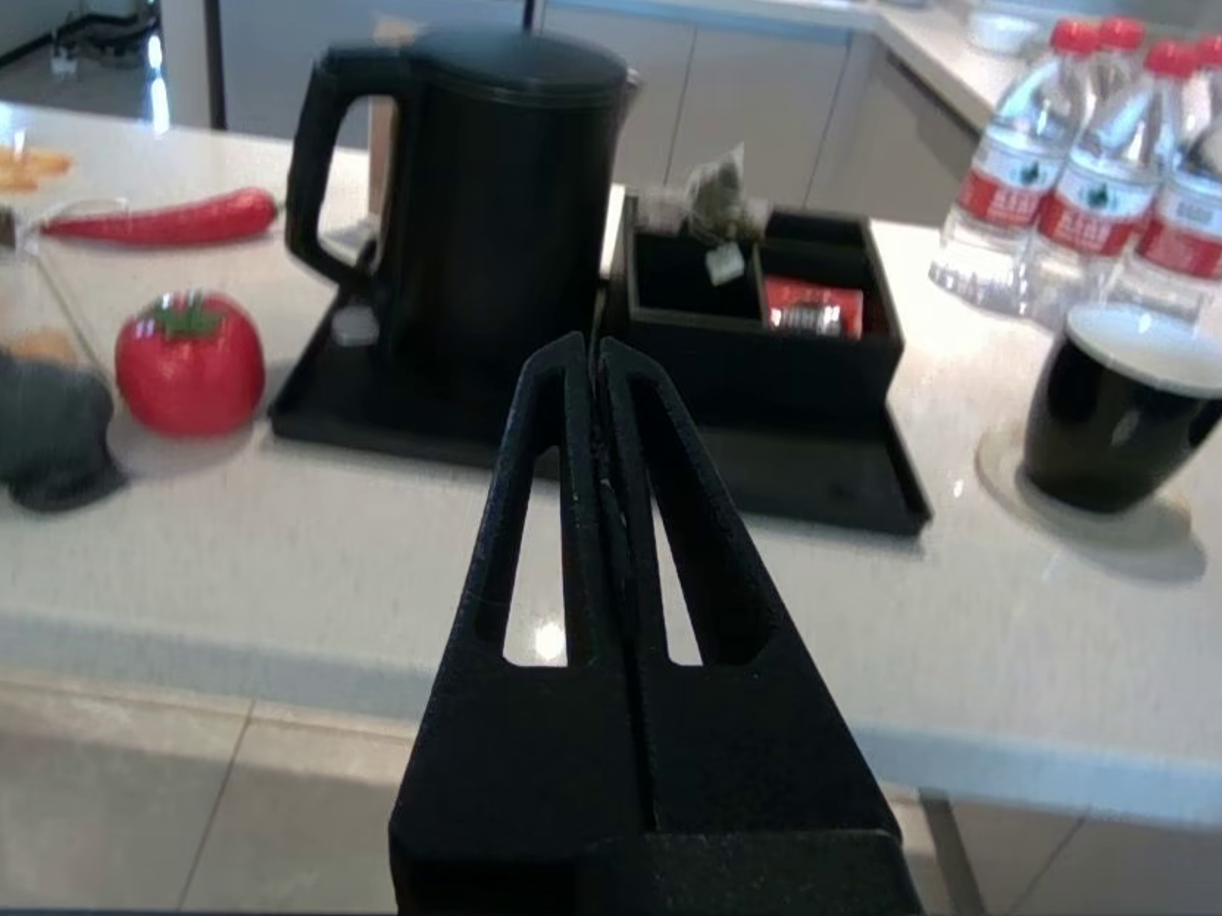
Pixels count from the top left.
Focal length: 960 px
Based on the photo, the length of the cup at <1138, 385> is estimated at 11.8cm.
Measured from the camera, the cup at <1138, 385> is 49.5cm away.
